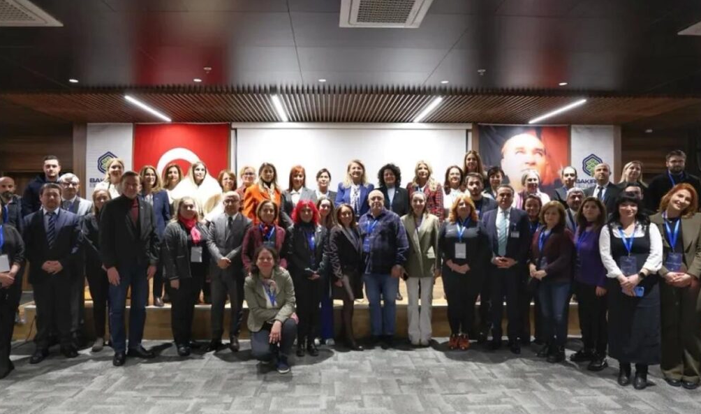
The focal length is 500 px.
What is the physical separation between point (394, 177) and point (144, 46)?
282 centimetres

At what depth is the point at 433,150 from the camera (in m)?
9.48

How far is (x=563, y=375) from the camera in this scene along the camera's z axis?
385 cm

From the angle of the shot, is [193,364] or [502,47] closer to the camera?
[193,364]

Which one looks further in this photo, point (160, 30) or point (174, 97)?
point (174, 97)

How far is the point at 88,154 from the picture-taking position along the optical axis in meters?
9.25

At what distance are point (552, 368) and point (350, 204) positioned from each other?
8.15ft

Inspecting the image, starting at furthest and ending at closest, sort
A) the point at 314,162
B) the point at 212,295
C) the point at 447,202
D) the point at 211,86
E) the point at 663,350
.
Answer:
the point at 314,162
the point at 211,86
the point at 447,202
the point at 212,295
the point at 663,350

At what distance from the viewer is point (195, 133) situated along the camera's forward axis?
9367 mm

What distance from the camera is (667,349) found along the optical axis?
372 cm

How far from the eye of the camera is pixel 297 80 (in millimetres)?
6322

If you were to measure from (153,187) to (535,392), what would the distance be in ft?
12.5

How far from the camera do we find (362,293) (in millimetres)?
4745

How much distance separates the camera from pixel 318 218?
4.54 metres

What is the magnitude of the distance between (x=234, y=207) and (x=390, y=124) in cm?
553

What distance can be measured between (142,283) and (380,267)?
2086 mm

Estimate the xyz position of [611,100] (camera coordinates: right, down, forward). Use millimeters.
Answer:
(3890, -1578, 7488)

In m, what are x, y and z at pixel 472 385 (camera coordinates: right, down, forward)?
(0.89, 1.31, 3.64)

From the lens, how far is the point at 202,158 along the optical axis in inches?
368

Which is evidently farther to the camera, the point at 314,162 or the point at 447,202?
the point at 314,162

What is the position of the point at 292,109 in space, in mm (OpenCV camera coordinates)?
(-956, -1617, 8227)

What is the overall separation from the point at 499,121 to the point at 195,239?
672cm

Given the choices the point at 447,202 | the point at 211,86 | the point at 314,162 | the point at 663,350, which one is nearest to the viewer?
the point at 663,350
